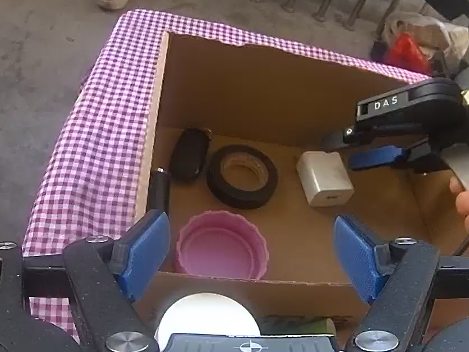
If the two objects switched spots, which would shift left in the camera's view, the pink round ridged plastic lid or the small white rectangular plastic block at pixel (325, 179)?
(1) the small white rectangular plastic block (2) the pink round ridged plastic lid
(1) the small white rectangular plastic block
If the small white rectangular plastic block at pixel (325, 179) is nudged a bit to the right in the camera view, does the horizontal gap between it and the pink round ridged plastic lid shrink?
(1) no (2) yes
(1) no
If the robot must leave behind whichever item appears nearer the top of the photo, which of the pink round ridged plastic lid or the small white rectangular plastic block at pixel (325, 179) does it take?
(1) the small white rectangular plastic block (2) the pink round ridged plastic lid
(2) the pink round ridged plastic lid
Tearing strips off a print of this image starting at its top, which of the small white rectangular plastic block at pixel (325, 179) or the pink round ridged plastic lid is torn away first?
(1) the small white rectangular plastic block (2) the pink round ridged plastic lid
(1) the small white rectangular plastic block
